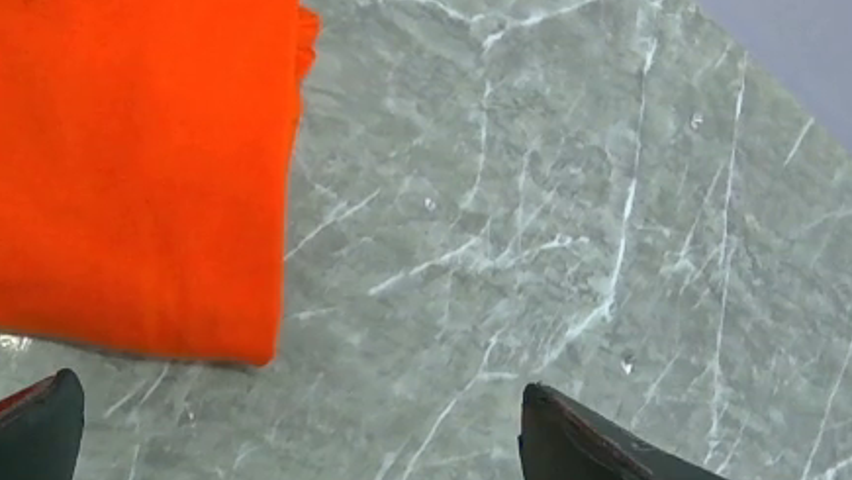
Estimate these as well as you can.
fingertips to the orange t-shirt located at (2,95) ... 22.1 cm.
